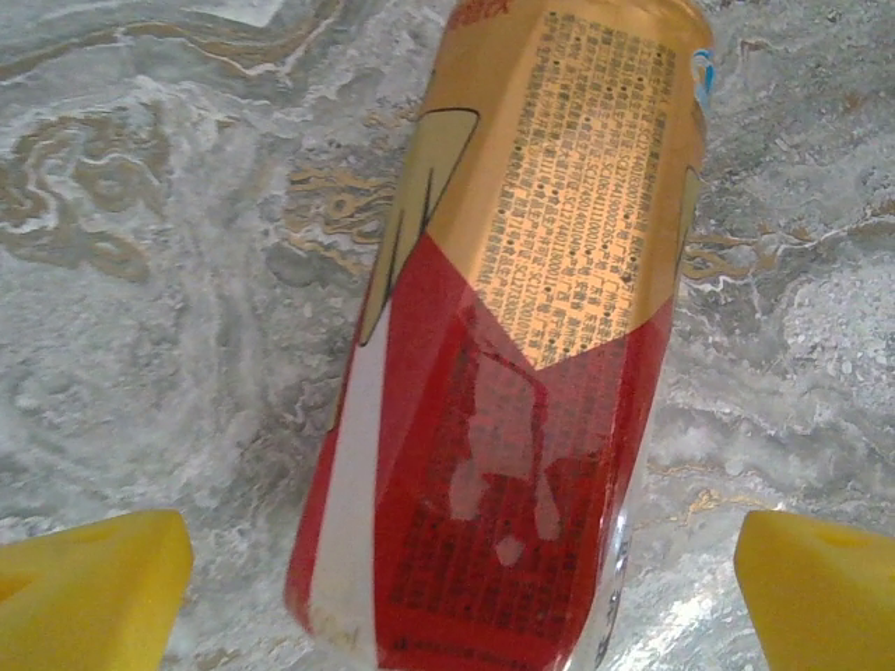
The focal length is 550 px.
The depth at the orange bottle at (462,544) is 9.4 centimetres.
